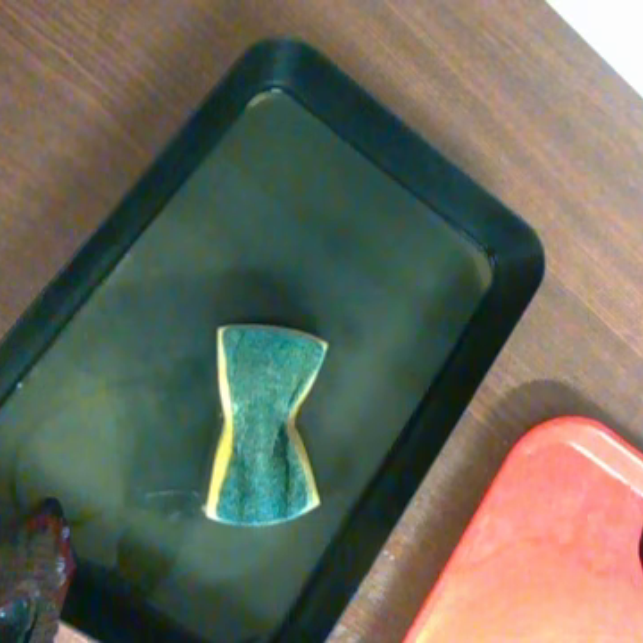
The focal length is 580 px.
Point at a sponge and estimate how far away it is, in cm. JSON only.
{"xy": [261, 484], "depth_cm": 26.8}
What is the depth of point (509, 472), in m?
0.34
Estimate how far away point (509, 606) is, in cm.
33.0
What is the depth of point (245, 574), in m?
0.29
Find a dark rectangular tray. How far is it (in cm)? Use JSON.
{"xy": [297, 222], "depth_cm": 31.6}
